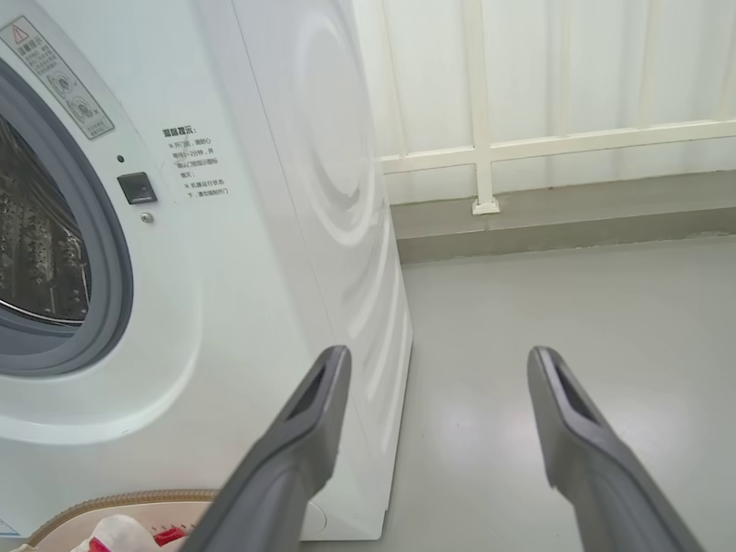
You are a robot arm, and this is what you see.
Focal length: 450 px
Q1. How far is point column 344, row 25 located from the pale railing at column 662, row 131 (inches)? No need to be exact. Answer in a sentence.
A1. The distance is about 37 inches.

Q2. What distance is there between point column 295, row 234 and point column 308, row 286 (inches)? No need to be exact. Tell me briefly.
A2. Estimated: 2 inches.

Q3. Need depth of the pale railing at column 662, row 131 from the camera. Use inches. No need to be exact. Tell me briefly.
A3. Roughly 44 inches from the viewpoint.

Q4. nearer the camera? point column 201, row 250 or point column 454, row 108
Tell me briefly.
A4. Looks like point column 201, row 250.

